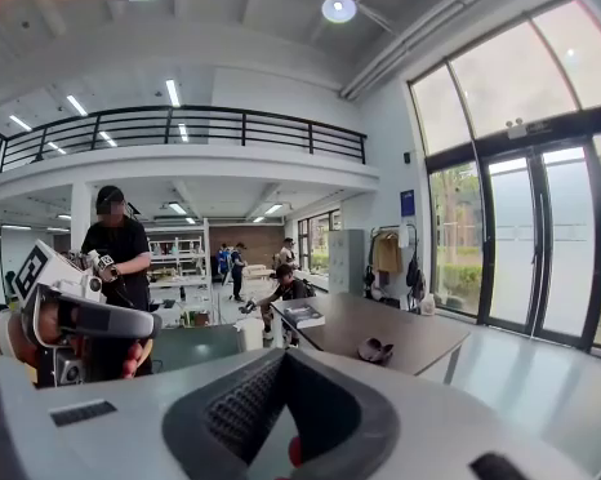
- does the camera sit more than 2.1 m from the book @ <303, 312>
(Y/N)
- N
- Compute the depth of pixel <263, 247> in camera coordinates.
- 6.14 m
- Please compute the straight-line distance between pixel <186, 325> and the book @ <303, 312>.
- 2.86 m
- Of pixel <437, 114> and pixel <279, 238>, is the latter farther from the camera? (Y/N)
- Y
